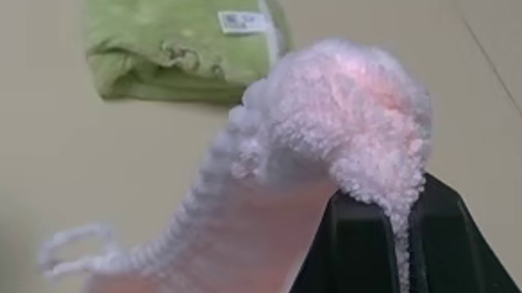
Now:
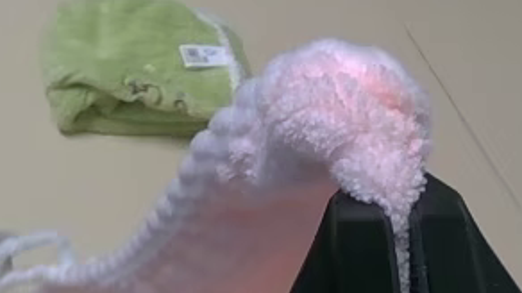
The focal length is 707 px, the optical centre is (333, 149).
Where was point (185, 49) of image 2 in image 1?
[223, 15]
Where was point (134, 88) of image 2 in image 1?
[172, 53]
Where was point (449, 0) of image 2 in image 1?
out of view
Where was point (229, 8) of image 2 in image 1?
out of view
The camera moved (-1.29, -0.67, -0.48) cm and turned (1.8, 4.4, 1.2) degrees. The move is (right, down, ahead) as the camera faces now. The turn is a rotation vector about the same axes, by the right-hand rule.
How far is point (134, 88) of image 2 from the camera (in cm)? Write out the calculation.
Same point in image 1: (172, 53)
Lens distortion: small
Corrected for the turn = (172, 53) rotated by (-1.8, -4.4, -1.2) degrees = (113, 78)
Parallax in x = 113 − 134 = -21 px
Pixels from centre = 113 − 333 = -220 px
Depth = (focal length × move right − pixels from centre × move ahead) / parallax = (707 × (-1.29) − (-220) × (-0.48)) / (-21) = (-912.03 − 105.6) / (-21) = -1017.63 / (-21) = 48.5 cm
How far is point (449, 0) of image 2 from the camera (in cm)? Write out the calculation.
Same point in image 1: out of view, so can't triangulate
Estimated depth ≈ 79.7 cm
